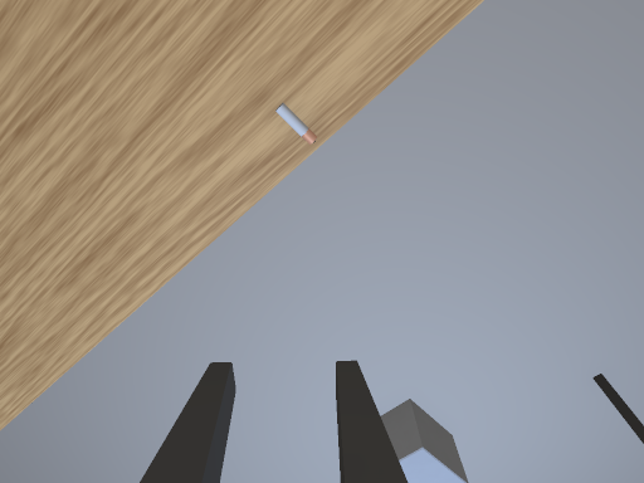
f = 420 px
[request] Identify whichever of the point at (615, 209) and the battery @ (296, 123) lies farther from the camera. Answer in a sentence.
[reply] Of the point at (615, 209) and the battery @ (296, 123), the camera is farther from the point at (615, 209).
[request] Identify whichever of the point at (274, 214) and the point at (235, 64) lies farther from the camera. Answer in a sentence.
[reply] Of the point at (274, 214) and the point at (235, 64), the camera is farther from the point at (274, 214).
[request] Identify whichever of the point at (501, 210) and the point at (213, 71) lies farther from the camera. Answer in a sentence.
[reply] Of the point at (501, 210) and the point at (213, 71), the camera is farther from the point at (501, 210).
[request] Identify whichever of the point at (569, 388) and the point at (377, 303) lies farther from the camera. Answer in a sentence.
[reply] Of the point at (569, 388) and the point at (377, 303), the camera is farther from the point at (569, 388).
